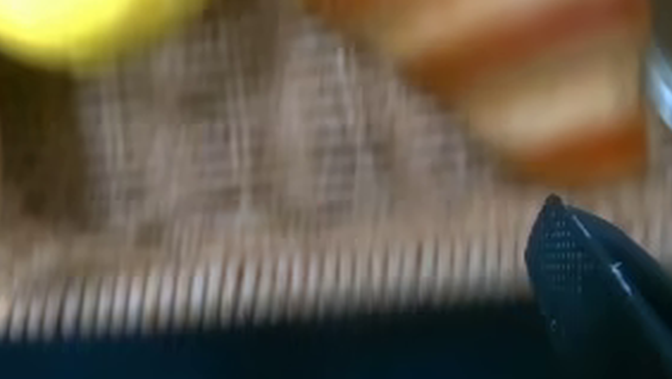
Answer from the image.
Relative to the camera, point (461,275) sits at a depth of 17.8 cm.
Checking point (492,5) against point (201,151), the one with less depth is point (492,5).
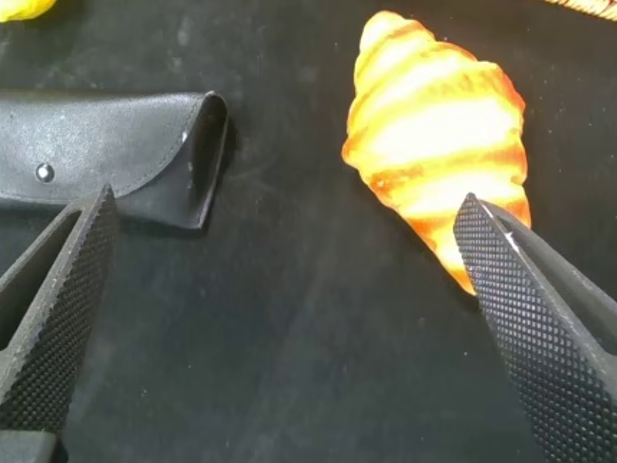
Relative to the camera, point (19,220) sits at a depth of 25.8 cm.
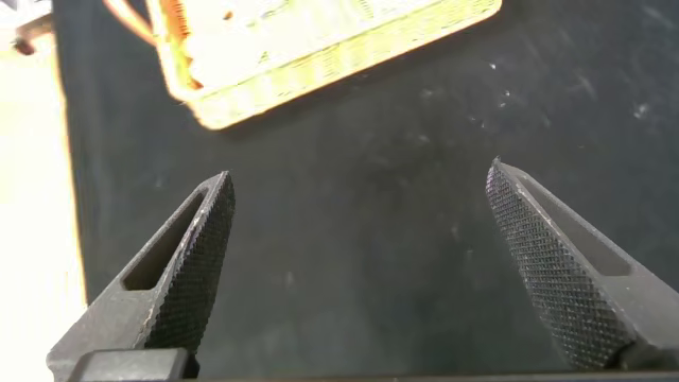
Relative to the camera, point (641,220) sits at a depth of 31.6 cm.
